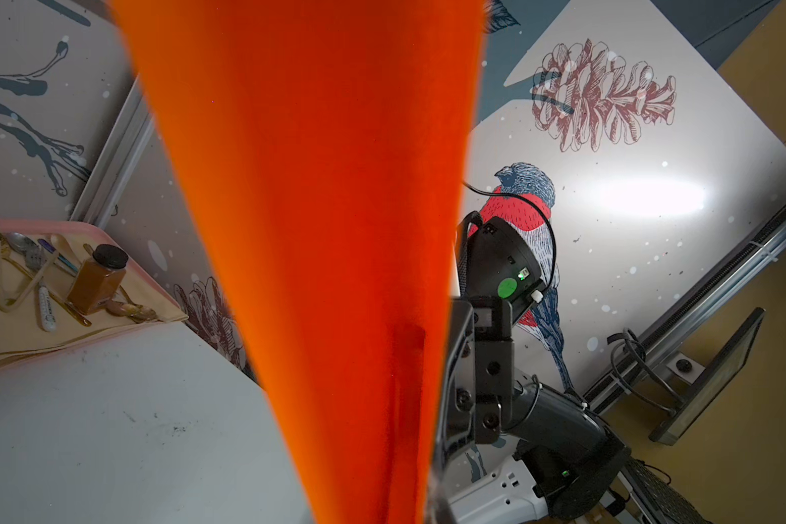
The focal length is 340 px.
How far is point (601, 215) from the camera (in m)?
0.63
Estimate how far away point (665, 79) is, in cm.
56.8
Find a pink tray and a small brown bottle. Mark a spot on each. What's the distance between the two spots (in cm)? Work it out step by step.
Pink tray: pixel (63, 228), depth ≈ 64.5 cm
Small brown bottle: pixel (103, 270), depth ≈ 53.0 cm
Offset across the image ≈ 19.5 cm
Depth offset = 64.5 - 53.0 = 11.5 cm
Straight-line distance = √(offset across the image² + depth offset²) = √(19.5² + 11.5²) = 22.6 cm
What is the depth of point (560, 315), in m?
0.68
